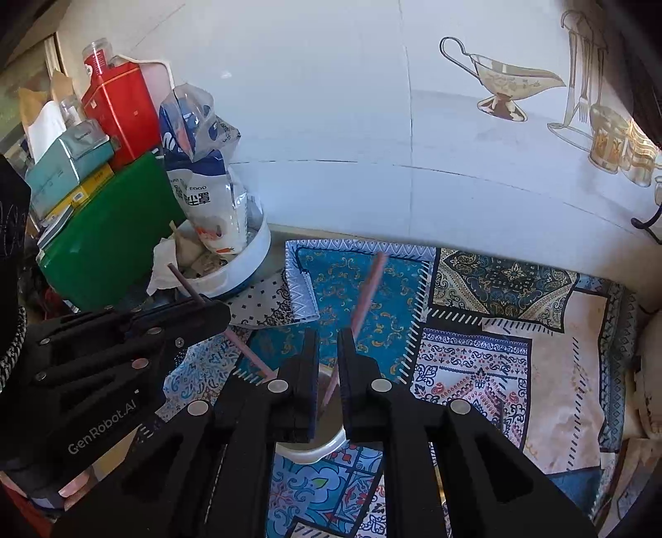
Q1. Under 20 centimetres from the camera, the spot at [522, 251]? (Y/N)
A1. N

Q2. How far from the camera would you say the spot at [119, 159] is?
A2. 32.2 centimetres

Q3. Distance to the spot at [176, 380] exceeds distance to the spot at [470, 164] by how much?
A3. 9.3 centimetres

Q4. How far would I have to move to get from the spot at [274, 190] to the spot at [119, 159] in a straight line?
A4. 31.4 centimetres

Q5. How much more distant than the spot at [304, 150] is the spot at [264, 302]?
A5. 7.4 centimetres

